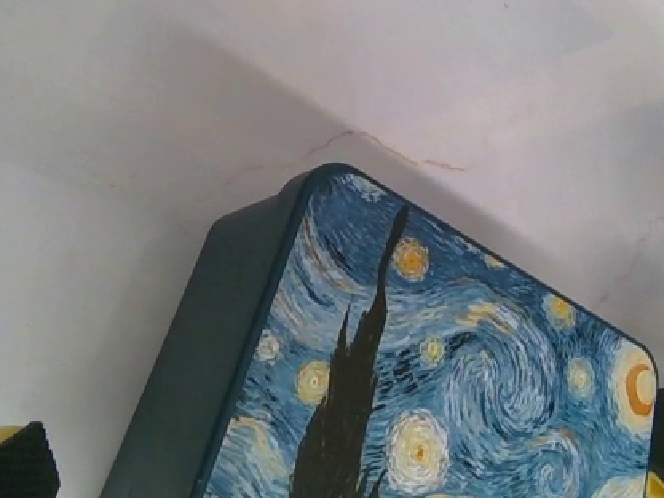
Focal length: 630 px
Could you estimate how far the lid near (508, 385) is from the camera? 200 mm
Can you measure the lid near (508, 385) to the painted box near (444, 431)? 30 mm
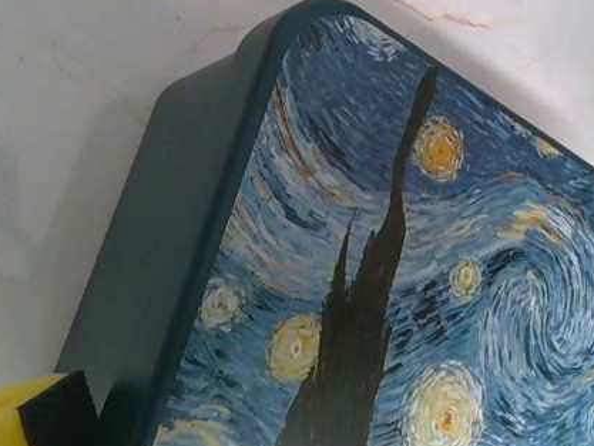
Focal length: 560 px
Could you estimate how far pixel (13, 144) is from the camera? 141 mm
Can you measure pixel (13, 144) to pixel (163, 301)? 75 mm
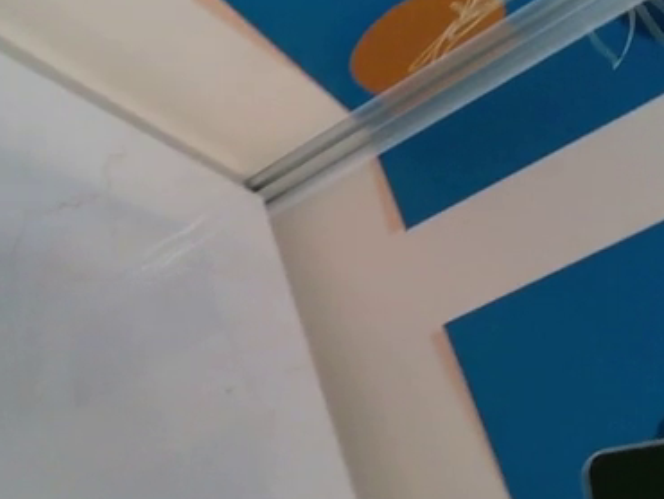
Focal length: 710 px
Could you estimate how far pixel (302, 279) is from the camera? 772 mm
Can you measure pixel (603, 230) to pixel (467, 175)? 152 mm
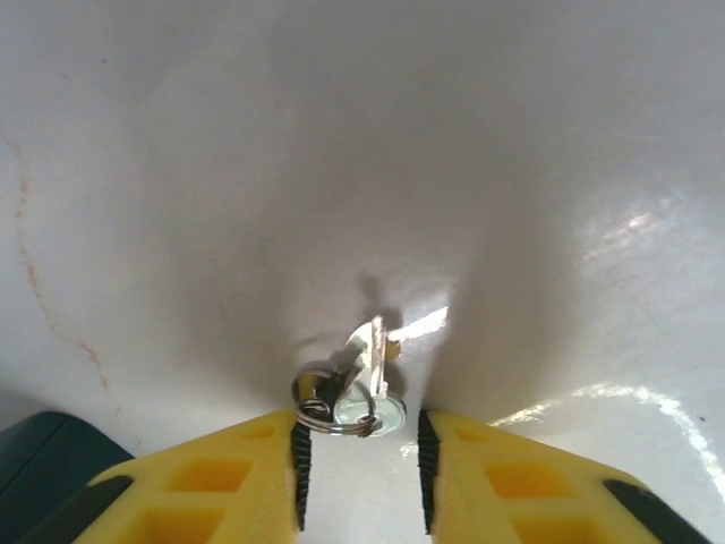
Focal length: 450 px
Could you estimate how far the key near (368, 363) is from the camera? 84 mm
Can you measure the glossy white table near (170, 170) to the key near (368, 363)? 48 mm
